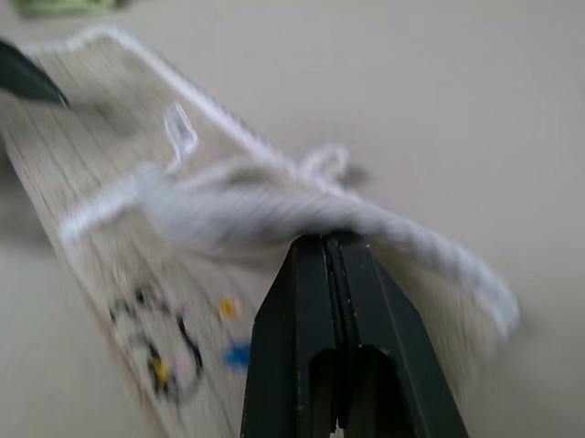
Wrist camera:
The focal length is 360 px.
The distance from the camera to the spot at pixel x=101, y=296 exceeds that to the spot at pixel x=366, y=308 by 72 millimetres.
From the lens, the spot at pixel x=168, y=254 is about 131 millimetres away.
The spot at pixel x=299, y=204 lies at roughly 83 millimetres from the camera.
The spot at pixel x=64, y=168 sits 203 millimetres from the camera.
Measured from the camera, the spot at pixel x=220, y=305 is 116 millimetres away.
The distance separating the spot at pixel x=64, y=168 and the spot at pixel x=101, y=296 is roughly 105 millimetres.
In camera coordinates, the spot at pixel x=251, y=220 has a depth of 88 millimetres.
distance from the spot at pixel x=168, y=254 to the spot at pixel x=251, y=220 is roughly 56 millimetres
